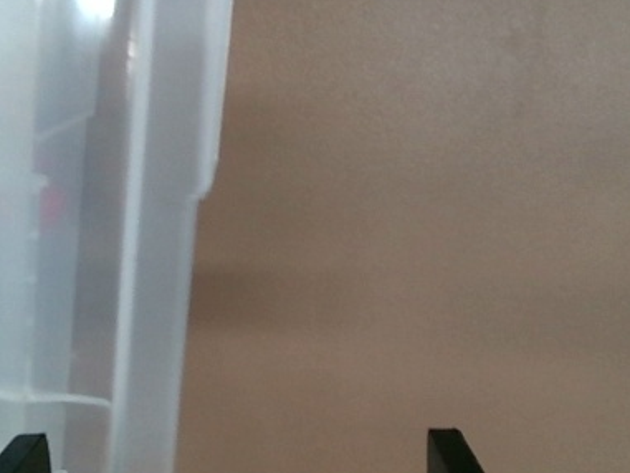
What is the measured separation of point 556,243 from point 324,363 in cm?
12.8

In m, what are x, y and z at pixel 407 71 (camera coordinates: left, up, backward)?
(-0.042, 0.076, -0.295)

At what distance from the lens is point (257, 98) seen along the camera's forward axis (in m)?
0.293

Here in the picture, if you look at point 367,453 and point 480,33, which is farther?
point 367,453

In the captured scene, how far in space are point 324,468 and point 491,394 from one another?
94 mm

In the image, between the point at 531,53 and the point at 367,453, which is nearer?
the point at 531,53

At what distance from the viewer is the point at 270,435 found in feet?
1.091

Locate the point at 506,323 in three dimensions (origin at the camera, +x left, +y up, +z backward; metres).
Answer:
(-0.095, -0.043, -0.325)

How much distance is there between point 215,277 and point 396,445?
0.129 m

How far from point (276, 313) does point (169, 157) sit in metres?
0.092

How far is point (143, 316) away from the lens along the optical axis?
0.311 meters

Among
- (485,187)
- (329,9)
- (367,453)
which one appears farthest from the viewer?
(367,453)

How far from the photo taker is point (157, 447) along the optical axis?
32.6 centimetres

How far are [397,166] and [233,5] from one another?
10.6 centimetres

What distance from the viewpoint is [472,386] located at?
13.07 inches

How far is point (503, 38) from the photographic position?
29.4 cm

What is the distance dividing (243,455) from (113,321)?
0.098 m

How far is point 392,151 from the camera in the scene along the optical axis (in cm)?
30.2

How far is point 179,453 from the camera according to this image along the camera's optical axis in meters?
0.332

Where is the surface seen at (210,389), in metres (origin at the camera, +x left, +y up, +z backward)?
(0.053, -0.077, -0.325)

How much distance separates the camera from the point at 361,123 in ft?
0.980

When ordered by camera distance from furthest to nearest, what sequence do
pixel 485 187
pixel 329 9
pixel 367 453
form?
pixel 367 453 → pixel 485 187 → pixel 329 9
